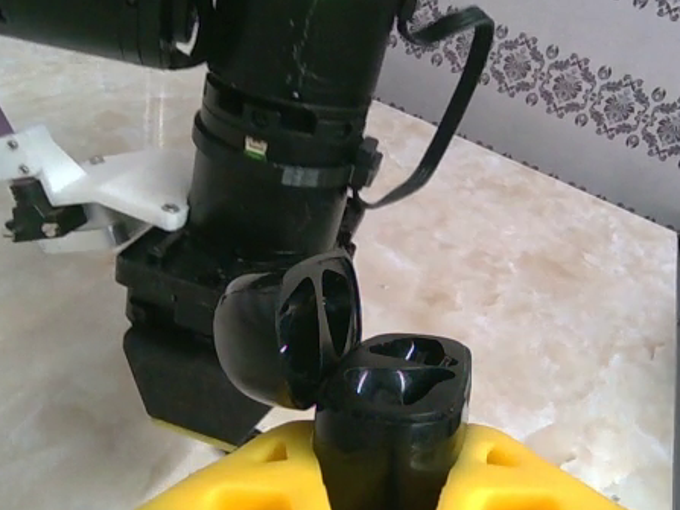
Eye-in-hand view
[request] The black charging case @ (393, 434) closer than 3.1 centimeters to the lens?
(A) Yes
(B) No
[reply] B
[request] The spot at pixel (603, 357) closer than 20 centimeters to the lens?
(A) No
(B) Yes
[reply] A
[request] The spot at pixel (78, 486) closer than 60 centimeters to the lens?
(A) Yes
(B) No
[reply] A
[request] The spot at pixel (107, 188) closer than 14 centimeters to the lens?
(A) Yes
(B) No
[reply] B
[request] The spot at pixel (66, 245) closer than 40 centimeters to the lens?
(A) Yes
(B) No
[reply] A
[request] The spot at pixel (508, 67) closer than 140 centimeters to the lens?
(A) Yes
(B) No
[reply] A
